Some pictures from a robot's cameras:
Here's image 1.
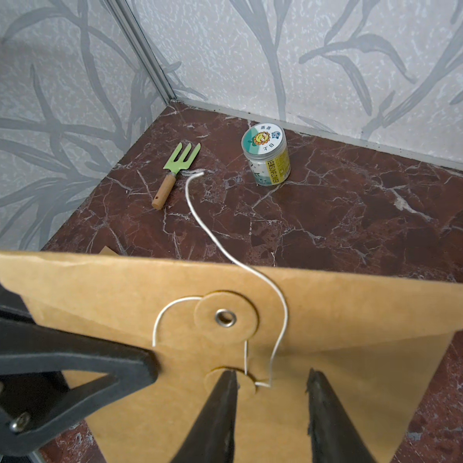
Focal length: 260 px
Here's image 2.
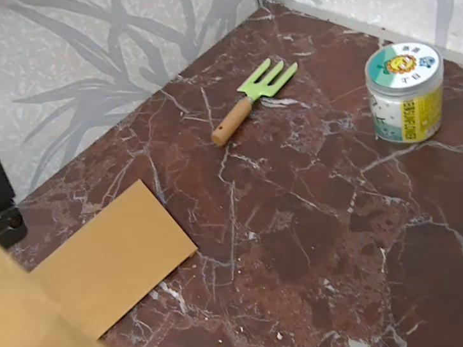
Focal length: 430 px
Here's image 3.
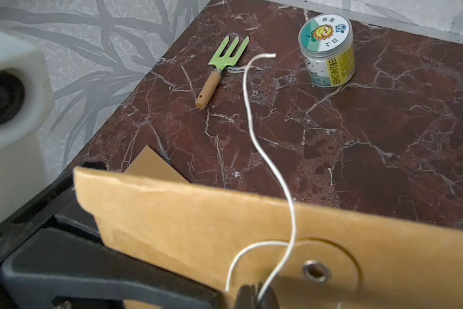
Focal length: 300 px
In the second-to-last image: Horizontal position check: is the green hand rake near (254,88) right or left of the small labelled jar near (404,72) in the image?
left
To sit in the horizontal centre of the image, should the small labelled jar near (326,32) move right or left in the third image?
left
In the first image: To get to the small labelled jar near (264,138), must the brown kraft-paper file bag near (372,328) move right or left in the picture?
left
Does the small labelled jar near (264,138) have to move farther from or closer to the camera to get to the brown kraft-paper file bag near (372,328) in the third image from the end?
closer
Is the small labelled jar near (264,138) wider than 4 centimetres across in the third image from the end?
yes
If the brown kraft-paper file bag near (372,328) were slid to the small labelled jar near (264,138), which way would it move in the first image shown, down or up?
up
